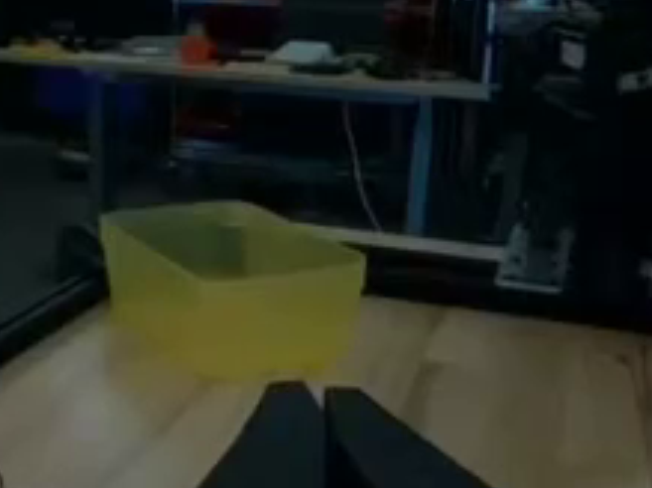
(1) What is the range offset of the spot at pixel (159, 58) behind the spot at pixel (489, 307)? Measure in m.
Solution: 2.14 meters.
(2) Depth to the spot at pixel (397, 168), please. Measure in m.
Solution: 2.98 meters.
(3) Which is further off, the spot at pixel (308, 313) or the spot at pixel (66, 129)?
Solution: The spot at pixel (66, 129).
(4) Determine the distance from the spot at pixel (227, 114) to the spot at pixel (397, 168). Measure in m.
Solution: 0.72 meters.
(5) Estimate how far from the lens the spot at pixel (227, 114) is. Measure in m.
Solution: 3.38 meters.
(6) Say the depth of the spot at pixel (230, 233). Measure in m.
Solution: 0.78 meters.
